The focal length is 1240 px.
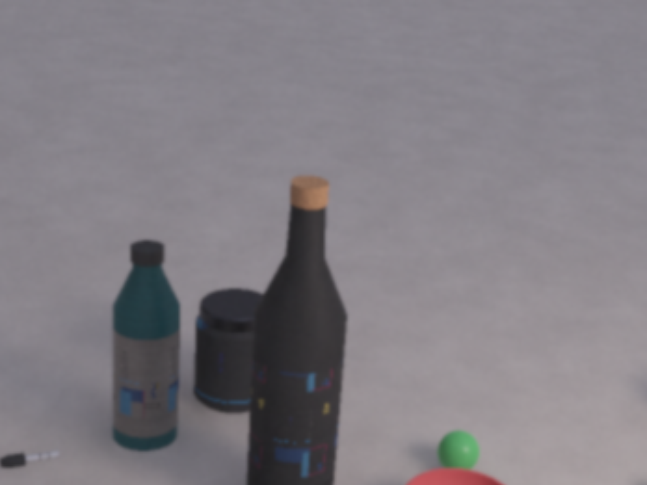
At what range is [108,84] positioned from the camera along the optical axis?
225.5 centimetres

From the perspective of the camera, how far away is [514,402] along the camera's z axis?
128.1 centimetres

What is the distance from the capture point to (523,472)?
1158mm

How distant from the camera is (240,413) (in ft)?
4.041

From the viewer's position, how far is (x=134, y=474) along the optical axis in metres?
1.124

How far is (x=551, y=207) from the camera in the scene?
6.005ft

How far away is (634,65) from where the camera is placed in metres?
2.699
